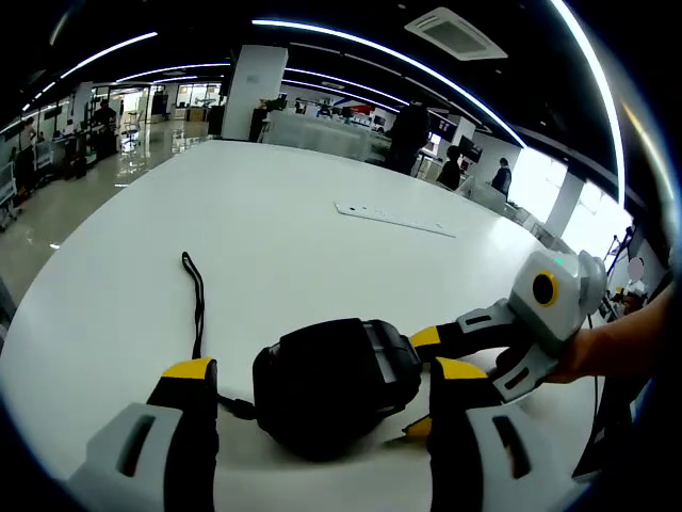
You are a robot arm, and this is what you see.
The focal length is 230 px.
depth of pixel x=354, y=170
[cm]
~72.7 cm

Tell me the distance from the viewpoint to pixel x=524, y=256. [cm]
~60.1 cm

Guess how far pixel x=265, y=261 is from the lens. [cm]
~23.9 cm

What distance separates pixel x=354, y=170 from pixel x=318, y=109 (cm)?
~474.3 cm

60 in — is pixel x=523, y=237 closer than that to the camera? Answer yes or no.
yes

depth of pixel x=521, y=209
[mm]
~3859 mm

